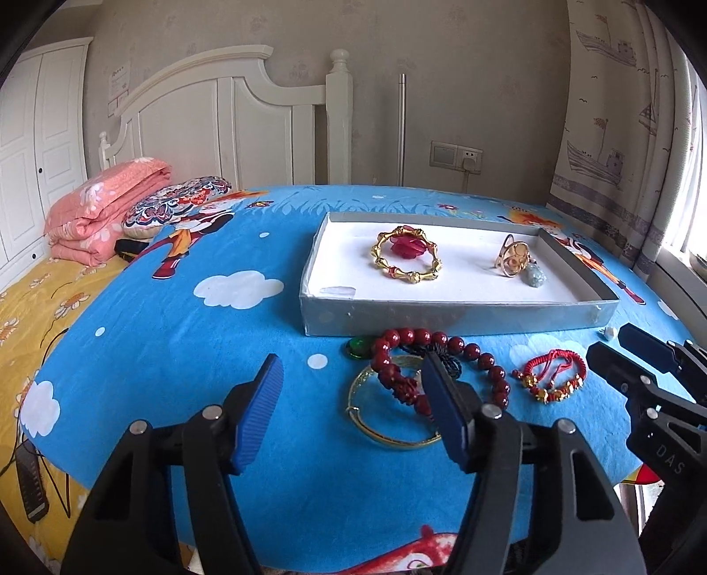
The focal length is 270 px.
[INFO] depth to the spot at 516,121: 64 centimetres
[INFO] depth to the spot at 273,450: 12 centimetres
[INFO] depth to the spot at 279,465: 11 centimetres
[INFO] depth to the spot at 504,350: 17 centimetres
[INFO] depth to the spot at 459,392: 8 centimetres
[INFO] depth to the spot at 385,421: 13 centimetres
